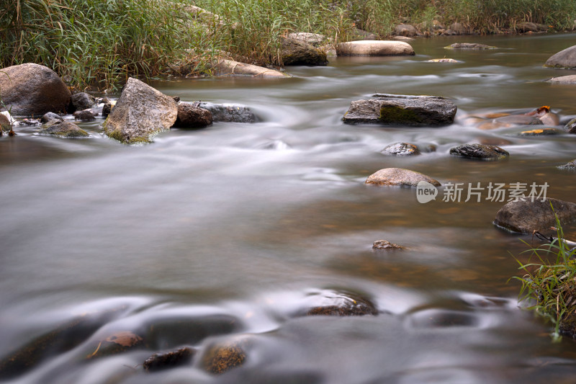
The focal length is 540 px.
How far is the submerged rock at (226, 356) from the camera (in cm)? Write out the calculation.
Endpoints: (199, 365), (243, 347)
Actual span ~ 16.6 cm
Apparent span = sqrt((243 - 199)**2 + (365 - 347)**2) = 48 px
Depth = focal length * actual span / apparent span = 540 * 16.6 / 48 = 186.8 cm
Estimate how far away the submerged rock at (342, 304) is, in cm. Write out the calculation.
Endpoints: (307, 310), (378, 312)
Actual span ~ 28.5 cm
Apparent span = sqrt((378 - 307)**2 + (312 - 310)**2) = 71 px
Depth = focal length * actual span / apparent span = 540 * 28.5 / 71 = 216.8 cm
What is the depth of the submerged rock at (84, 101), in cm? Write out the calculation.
Endpoints: (71, 101), (94, 101)
Actual span ~ 27.5 cm
Apparent span = 94 - 71 = 23 px
Depth = focal length * actual span / apparent span = 540 * 27.5 / 23 = 645.7 cm
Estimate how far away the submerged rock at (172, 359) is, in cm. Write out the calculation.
Endpoints: (142, 365), (195, 353)
Actual span ~ 18.4 cm
Apparent span = sqrt((195 - 142)**2 + (365 - 353)**2) = 54 px
Depth = focal length * actual span / apparent span = 540 * 18.4 / 54 = 184.0 cm
